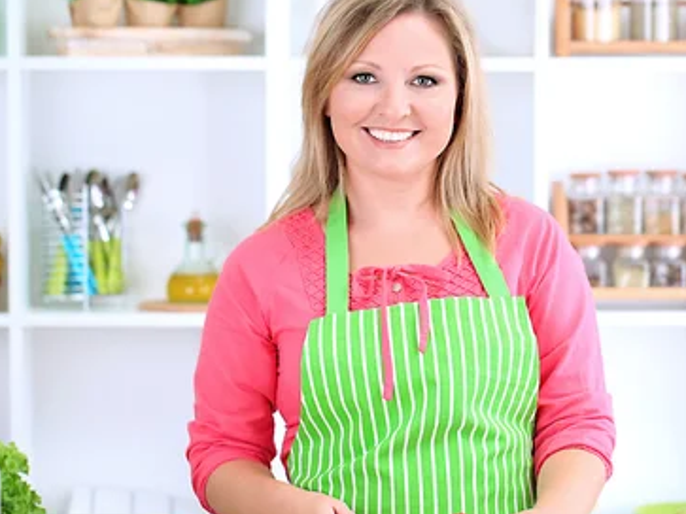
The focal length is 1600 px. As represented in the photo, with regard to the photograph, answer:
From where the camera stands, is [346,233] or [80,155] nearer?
[346,233]

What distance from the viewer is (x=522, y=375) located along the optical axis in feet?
7.19

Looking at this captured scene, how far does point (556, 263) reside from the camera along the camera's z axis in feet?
7.37

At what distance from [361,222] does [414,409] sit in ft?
0.95

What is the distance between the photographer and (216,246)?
385 cm

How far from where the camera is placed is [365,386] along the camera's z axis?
2.19 m

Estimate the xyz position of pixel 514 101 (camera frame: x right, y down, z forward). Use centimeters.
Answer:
(41, -37, 378)

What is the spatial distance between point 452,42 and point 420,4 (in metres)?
0.07

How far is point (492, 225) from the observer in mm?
2250

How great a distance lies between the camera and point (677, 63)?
356cm

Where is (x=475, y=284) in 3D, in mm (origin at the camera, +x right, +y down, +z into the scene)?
(184, 38, 2221)

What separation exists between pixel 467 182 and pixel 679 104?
67.5 inches

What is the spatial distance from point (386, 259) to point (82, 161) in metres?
1.79

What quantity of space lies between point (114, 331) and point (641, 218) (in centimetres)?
130

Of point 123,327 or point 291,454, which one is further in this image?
point 123,327

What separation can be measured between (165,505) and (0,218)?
2.61 feet

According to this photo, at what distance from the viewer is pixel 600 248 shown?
12.4ft

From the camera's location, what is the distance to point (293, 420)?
2.25m

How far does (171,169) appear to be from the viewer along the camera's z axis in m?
3.89

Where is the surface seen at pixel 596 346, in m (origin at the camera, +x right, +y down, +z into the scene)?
(0.36, 0.13, 2.24)

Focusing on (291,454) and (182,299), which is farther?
(182,299)
